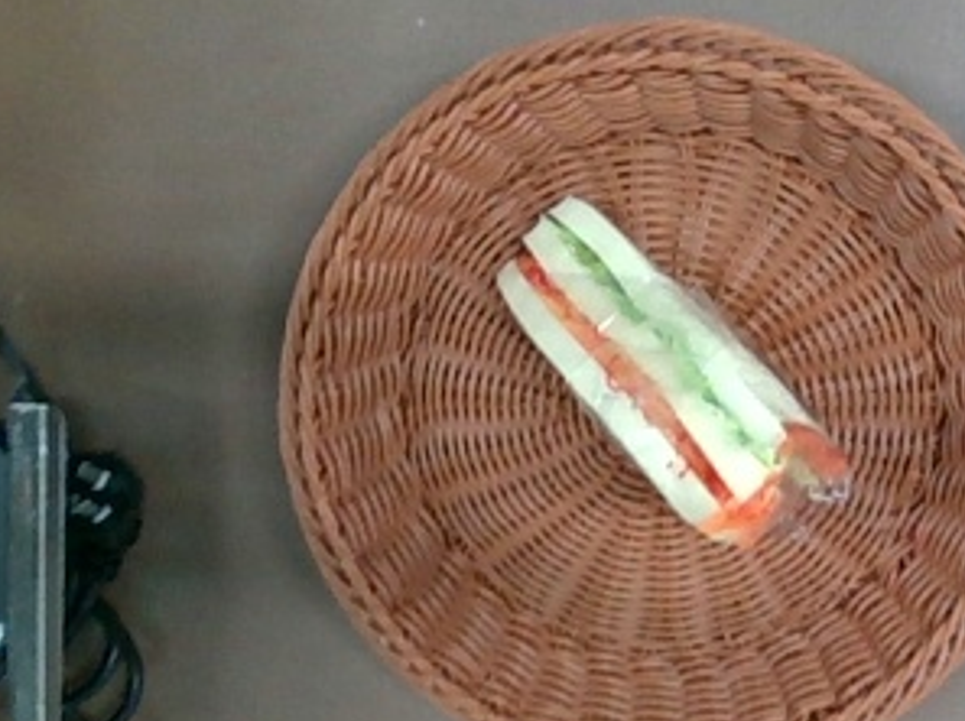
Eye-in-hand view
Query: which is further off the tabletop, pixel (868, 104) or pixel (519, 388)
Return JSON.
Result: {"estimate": "pixel (868, 104)"}
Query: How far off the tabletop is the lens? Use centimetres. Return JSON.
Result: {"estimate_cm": 51.6}
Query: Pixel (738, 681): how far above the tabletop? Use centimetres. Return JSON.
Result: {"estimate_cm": 2.7}
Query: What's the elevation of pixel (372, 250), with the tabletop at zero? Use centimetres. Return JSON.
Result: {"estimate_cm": 4.4}
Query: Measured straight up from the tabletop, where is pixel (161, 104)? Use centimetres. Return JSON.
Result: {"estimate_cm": 0.0}
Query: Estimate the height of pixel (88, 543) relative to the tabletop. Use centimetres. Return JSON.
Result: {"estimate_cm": 2.9}
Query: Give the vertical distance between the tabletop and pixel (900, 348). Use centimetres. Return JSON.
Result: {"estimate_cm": 1.7}
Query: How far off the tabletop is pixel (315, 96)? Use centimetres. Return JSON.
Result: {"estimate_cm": 0.0}
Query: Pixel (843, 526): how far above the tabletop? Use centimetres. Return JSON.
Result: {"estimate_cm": 1.7}
